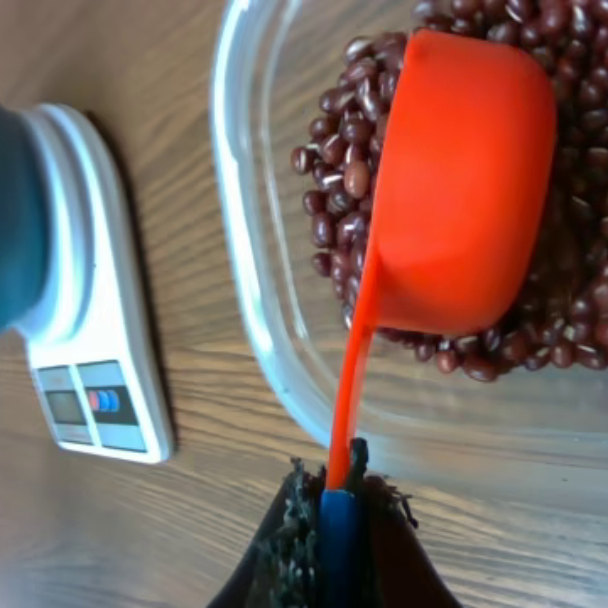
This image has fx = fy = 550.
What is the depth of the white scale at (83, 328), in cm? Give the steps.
Actual size: about 21.3 cm
Edges: (41, 105), (109, 457)
Size in pixels = sqrt((109 - 41)^2 + (457 - 105)^2) = 359 px
Distance = focal length * actual size / size in pixels = 550 * 21.3 / 359 = 32.6 cm
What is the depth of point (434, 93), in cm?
9.4
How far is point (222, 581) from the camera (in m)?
0.297
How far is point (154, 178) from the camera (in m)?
0.292
